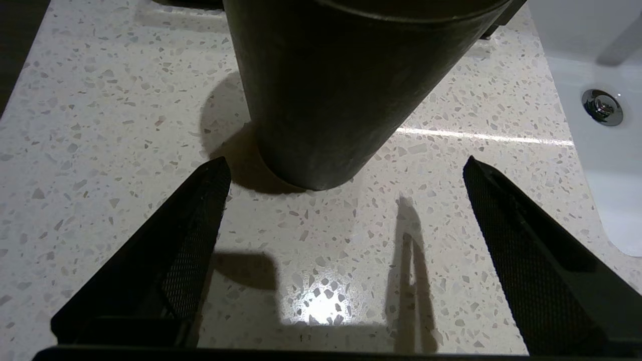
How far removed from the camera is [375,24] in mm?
58

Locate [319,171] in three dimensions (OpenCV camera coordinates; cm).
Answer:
(-0.1, -0.6, 13.7)

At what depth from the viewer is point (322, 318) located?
143mm

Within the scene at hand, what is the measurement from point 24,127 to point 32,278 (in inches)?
2.86

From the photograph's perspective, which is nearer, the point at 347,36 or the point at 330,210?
the point at 347,36

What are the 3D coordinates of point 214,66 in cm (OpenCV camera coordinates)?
(-6.0, -6.7, 18.1)

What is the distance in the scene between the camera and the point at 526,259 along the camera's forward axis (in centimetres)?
8.4

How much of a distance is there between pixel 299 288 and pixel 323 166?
57 millimetres

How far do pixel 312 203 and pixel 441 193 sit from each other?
7.0 cm

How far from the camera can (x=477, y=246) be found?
0.544 feet

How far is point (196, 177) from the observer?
10.1 centimetres

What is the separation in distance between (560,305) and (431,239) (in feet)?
0.302

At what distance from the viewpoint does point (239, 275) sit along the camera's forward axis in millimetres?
144

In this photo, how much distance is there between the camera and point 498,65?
217 millimetres

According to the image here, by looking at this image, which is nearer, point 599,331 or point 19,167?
point 599,331

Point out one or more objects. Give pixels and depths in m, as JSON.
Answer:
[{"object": "dark cylindrical cup", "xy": [331, 90], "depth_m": 0.080}]

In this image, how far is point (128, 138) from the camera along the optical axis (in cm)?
15.9

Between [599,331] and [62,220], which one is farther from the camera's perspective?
[62,220]
